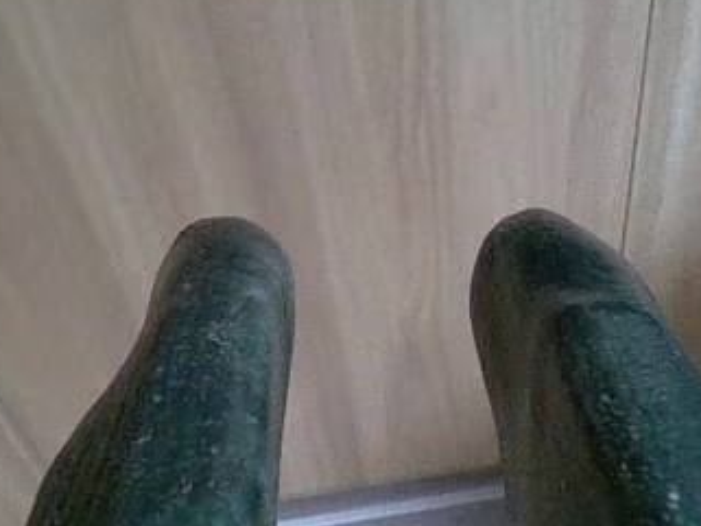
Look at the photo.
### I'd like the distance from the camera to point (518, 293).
Around 8.3 centimeters.

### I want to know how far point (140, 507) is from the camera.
Around 5.6 centimeters.

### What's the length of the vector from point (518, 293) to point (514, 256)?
Around 0.6 centimeters.

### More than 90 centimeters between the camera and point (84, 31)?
Nope.

